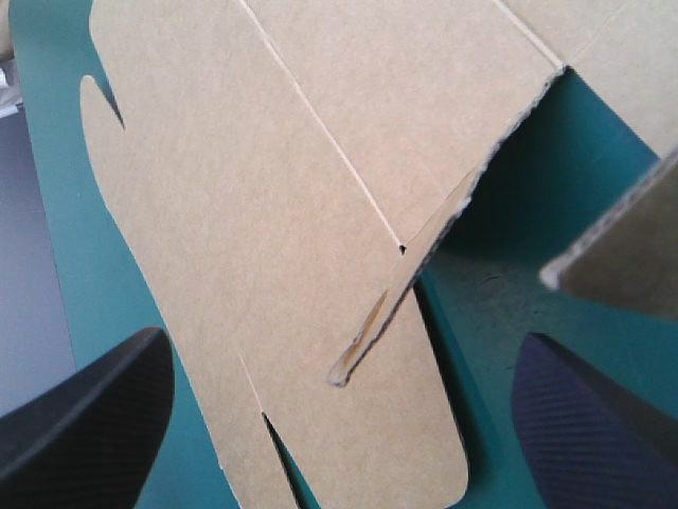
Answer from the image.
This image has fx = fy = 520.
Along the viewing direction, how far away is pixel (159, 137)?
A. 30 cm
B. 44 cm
B
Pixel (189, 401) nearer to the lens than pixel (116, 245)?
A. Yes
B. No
A
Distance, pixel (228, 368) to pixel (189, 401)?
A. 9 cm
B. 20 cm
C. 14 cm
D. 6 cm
A
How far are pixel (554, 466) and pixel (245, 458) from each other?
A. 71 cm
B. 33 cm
B
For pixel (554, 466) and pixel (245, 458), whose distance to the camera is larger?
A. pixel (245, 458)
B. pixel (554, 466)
A
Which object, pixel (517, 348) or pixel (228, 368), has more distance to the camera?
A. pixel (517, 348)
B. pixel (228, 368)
B
